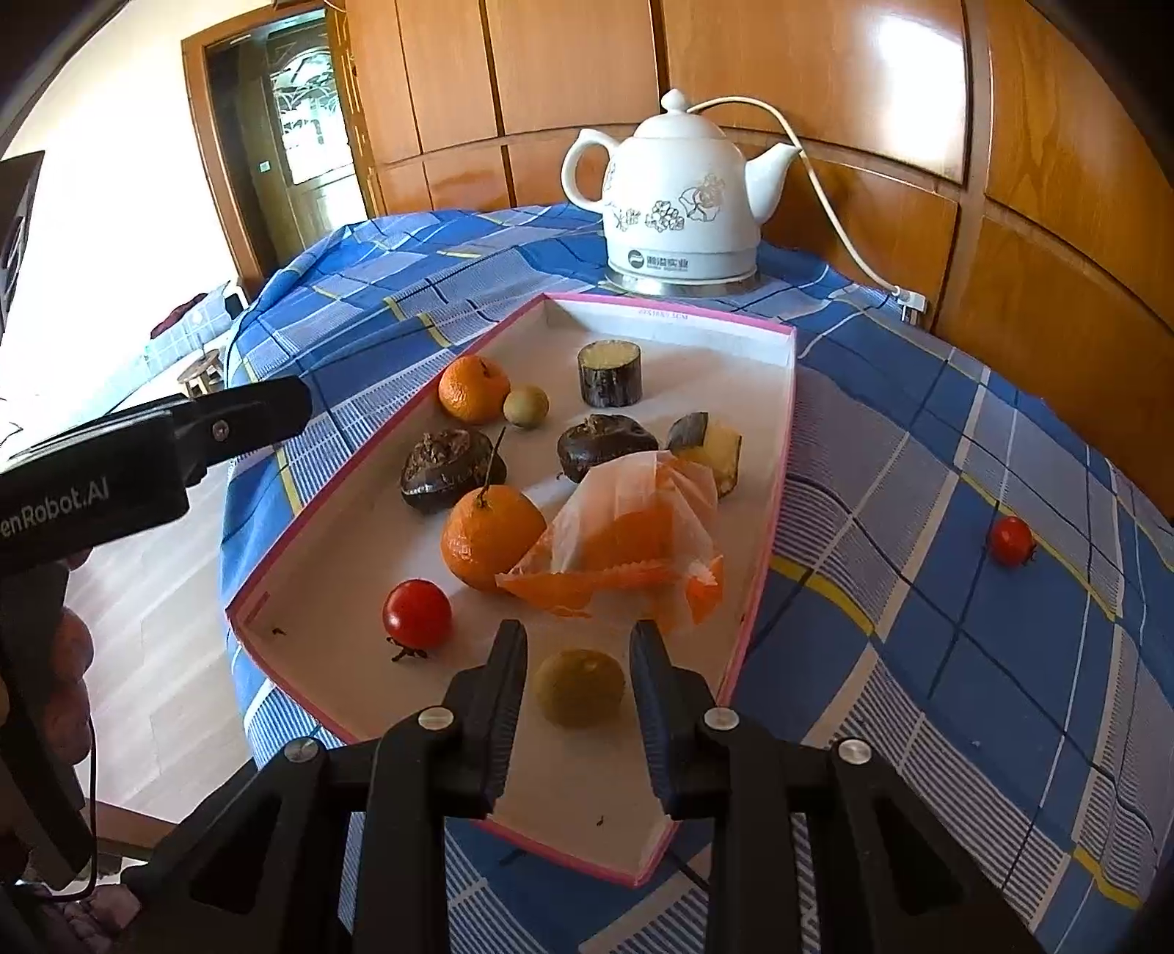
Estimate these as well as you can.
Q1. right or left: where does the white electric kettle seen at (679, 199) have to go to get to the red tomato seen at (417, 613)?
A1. left

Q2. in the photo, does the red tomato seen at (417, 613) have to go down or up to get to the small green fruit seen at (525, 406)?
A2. up

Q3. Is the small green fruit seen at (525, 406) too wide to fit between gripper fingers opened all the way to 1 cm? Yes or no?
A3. yes

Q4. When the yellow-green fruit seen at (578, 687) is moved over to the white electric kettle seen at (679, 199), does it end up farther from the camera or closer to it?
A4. farther

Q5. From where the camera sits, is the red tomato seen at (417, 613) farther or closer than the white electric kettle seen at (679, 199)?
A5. closer

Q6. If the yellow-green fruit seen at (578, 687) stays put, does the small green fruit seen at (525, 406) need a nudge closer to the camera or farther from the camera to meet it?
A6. closer

